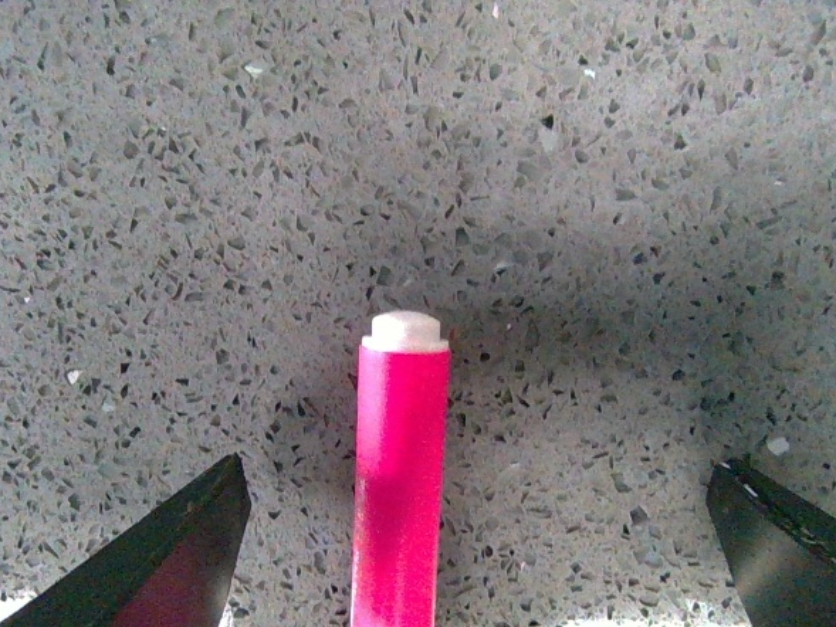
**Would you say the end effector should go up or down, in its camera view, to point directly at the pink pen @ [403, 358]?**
up

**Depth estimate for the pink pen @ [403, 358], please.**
9.1 centimetres

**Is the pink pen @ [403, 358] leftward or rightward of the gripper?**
left

